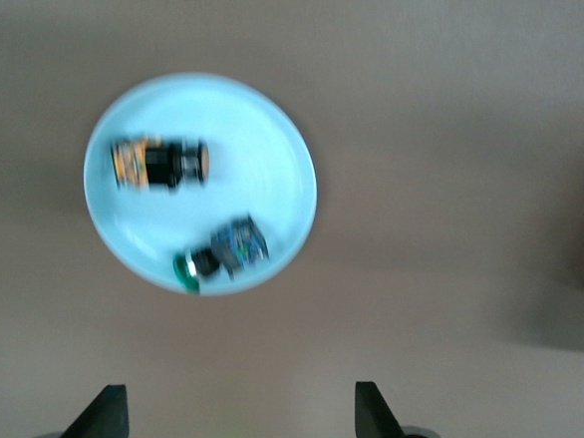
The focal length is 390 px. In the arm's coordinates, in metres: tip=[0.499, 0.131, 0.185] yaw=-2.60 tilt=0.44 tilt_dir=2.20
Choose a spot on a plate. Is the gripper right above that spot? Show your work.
Plate: pixel (261, 179)
Spot straight below the gripper: (245, 200)
Gap right in the picture ≈ 0.015 m
Gap up in the picture ≈ 0.019 m
Picture right, in the arm's axes = (cos(yaw), sin(yaw)) = (cos(-2.60), sin(-2.60)) = (-0.857, -0.516)
Picture up, in the arm's axes = (-sin(yaw), cos(yaw)) = (0.516, -0.857)
Move = gap right × picture right + gap up × picture up = 0.015 × (-0.857, -0.516) + 0.019 × (0.516, -0.857) = (-0.003, -0.024) m
Target = tip + move = (0.499, 0.131) + (-0.003, -0.024) = (0.496, 0.107) m
Distance to move = √((-0.003)² + (-0.024)²) = 0.024 m
Lined up (within 0.02 m)? 0.024 ≥ 0.02, so no
